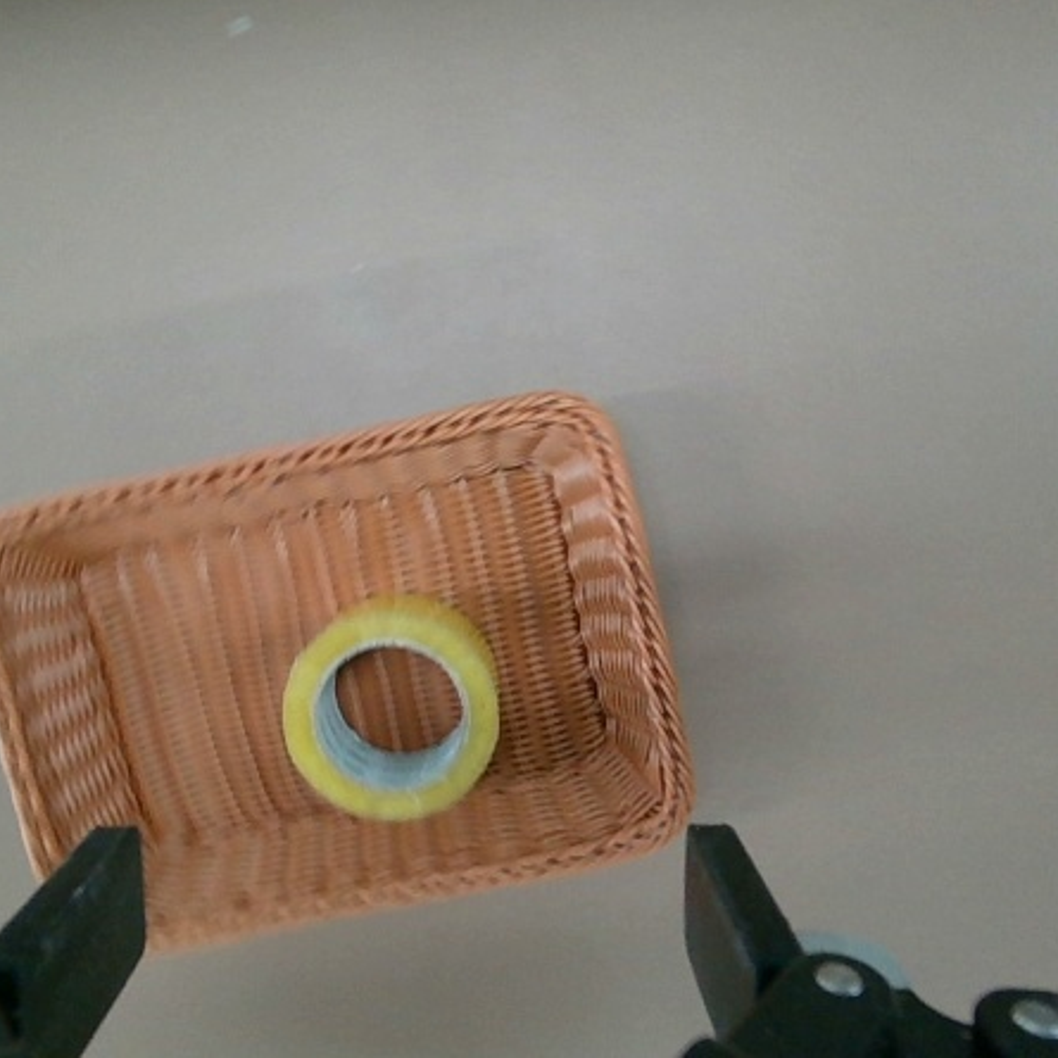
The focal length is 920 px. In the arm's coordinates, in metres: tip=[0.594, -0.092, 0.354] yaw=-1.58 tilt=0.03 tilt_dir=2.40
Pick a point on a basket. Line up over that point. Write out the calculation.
Basket: at (67, 657)
Going straight down, the gripper lands at: (471, 539)
Gap right in the picture ~ -0.222 m
Gap up in the picture ~ -0.060 m
Picture right, in the arm's axes = (cos(yaw), sin(yaw)) = (cos(-1.58), sin(-1.58)) = (-0.009, -1.000)
Picture up, in the arm's axes = (-sin(yaw), cos(yaw)) = (1.000, -0.009)
Move = gap right * picture right + gap up * picture up = -0.222 * (-0.009, -1.000) + (-0.060) * (1.000, -0.009) = (-0.058, 0.223) m
Target = tip + move = (0.594, -0.092) + (-0.058, 0.223) = (0.536, 0.131) m
Distance to move = sqrt((-0.058)**2 + 0.223**2) = 0.230 m
Lined up to begin with (within 0.02 m)? 0.230 >= 0.02, so no
